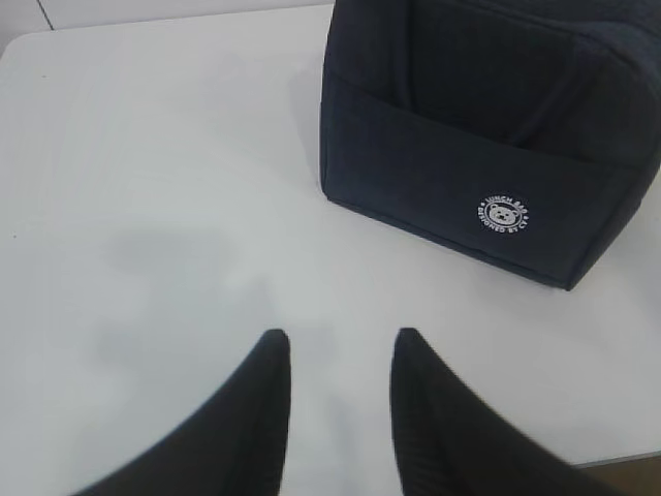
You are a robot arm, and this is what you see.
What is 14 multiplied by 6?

14 multiplied by 6 is 84.

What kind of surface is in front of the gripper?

It is a smooth, white tabletop.

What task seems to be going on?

Possibly reaching for or handling a dark bag

How far does the lunch bag seen at (496, 124) sit from the spot at pixel (274, 205) in inches?

7.3 inches

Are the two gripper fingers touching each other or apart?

The two gripper fingers are apart.

